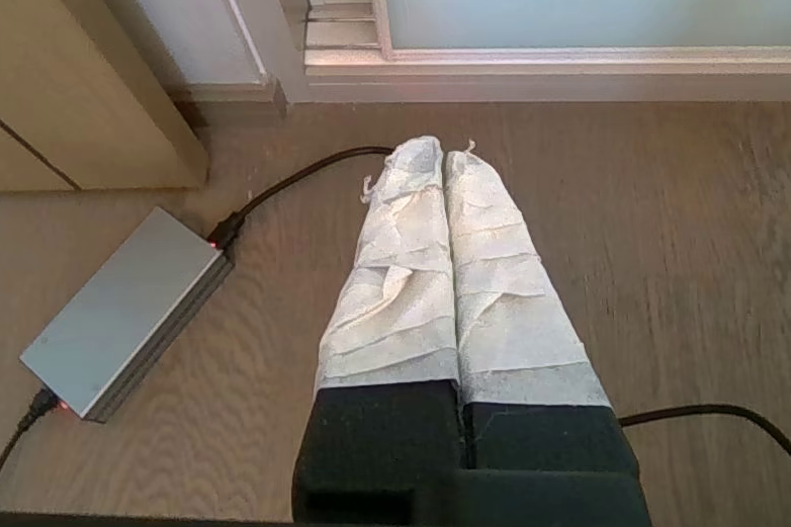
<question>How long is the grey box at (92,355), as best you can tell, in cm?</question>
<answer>20.4 centimetres</answer>
